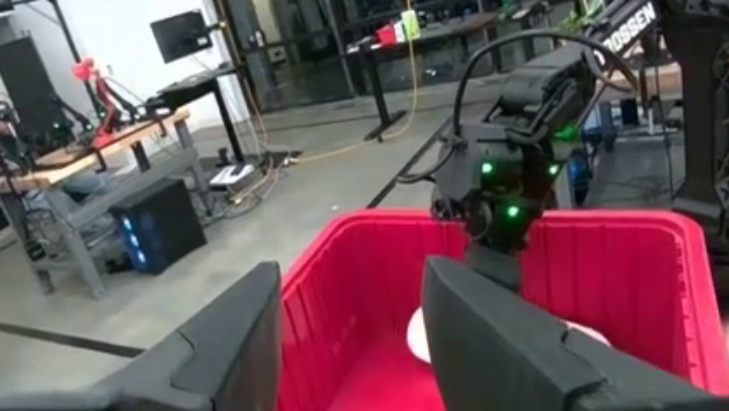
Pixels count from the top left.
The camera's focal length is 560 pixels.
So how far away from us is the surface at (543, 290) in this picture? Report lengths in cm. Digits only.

75.1

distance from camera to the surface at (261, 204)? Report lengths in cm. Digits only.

459.5

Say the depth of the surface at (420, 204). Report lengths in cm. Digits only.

372.5

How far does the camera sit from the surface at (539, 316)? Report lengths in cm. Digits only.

8.0

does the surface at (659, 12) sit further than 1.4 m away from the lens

No

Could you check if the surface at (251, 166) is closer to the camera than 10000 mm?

Yes

